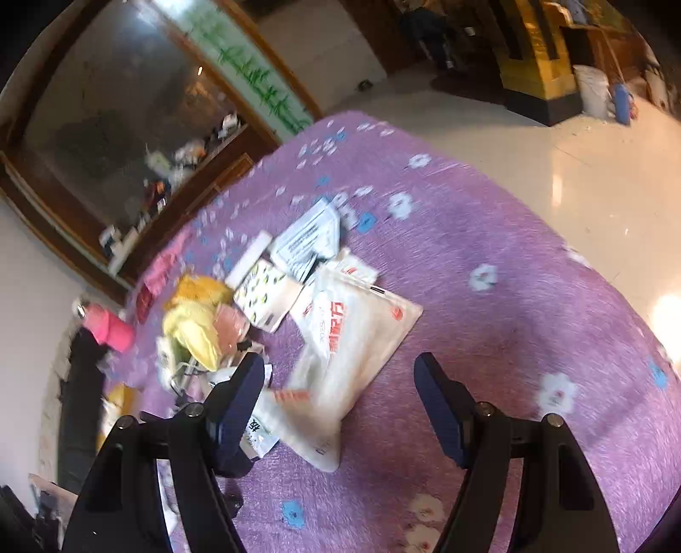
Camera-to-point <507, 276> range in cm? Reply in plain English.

It's 13.8 centimeters away.

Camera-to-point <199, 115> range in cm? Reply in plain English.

It's 94.4 centimeters away.

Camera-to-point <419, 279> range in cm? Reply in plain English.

It's 18.0 centimeters away.

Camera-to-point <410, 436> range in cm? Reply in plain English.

It's 12.4 centimeters away.

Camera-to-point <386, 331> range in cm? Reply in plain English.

It's 15.5 centimeters away.

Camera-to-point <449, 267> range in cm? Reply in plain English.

It's 16.9 centimeters away.

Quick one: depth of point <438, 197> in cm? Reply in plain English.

It's about 20.2 centimeters away.

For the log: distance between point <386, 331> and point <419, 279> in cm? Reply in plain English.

roughly 4.9 centimeters

